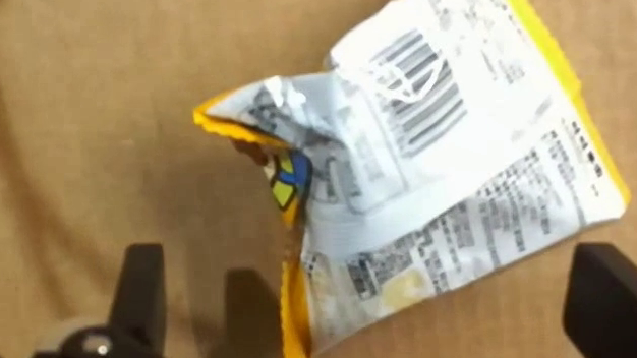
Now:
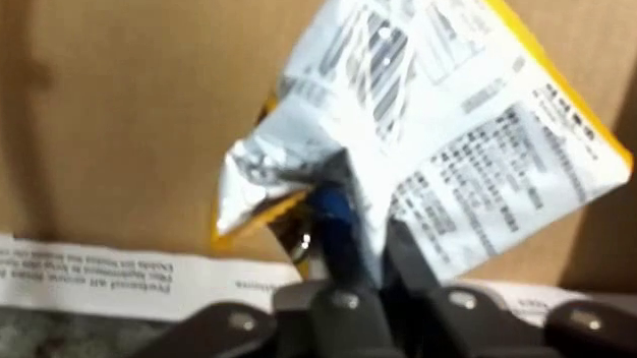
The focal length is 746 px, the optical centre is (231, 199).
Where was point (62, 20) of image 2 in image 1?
[207, 262]
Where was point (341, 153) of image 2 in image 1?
moved
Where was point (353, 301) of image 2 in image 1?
on the gripper
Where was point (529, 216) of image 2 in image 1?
moved
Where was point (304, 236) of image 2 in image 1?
moved
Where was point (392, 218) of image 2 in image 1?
moved
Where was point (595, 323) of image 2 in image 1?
on the gripper
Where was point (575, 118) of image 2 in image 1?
moved
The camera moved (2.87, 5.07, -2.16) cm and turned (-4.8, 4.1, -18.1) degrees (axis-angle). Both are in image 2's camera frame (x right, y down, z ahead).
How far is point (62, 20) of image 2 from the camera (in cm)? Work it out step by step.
Match in image 1: (207, 262)
Lens distortion: small
Without the rotation = (207, 262) rotated by (4.8, -4.1, 18.1) degrees = (146, 182)
Shift in y = 182 − 20 = 162 px
Pixels from centre = 182 − 199 = -17 px
Depth = (focal length × move down − pixels from centre × move ahead) ÷ shift = (746 × 5.07 − (-17) × (-2.16)) ÷ 162 = (3782.22 − 36.72) ÷ 162 = 3745.5 ÷ 162 = 23.1 cm
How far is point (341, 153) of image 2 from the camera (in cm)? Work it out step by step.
Match in image 1: it moved, so can't triangulate
Depth by eye ≈ 14.2 cm
